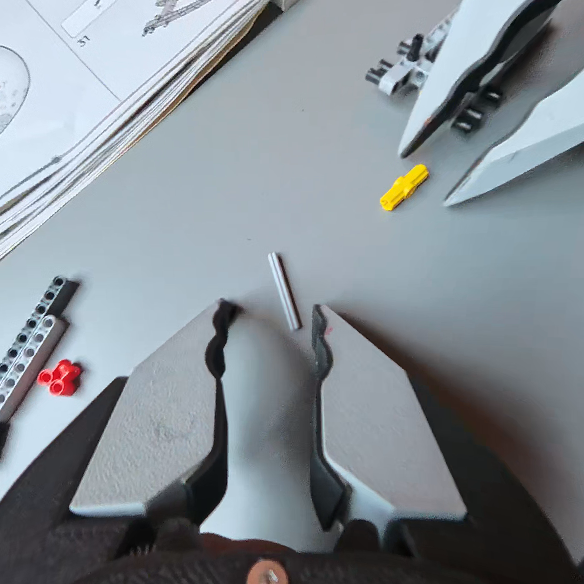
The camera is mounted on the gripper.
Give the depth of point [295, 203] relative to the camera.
18.3 centimeters
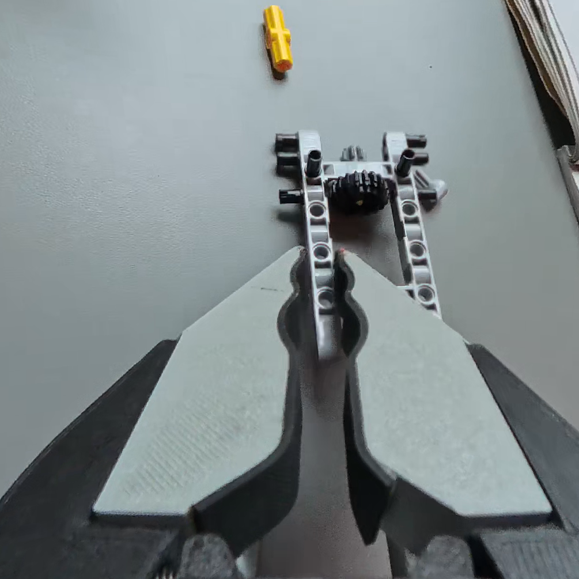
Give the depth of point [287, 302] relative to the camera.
10.9 centimeters
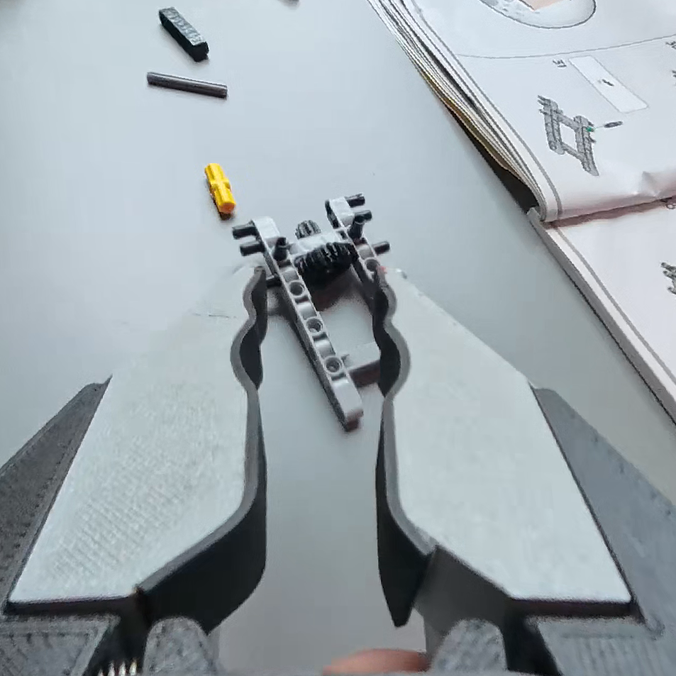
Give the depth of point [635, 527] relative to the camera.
7.3 centimeters
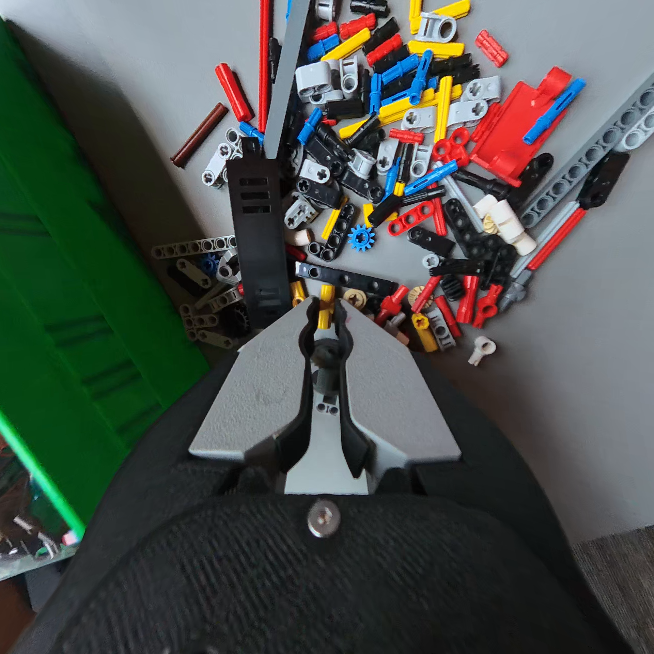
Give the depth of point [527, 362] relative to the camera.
14.9 centimeters
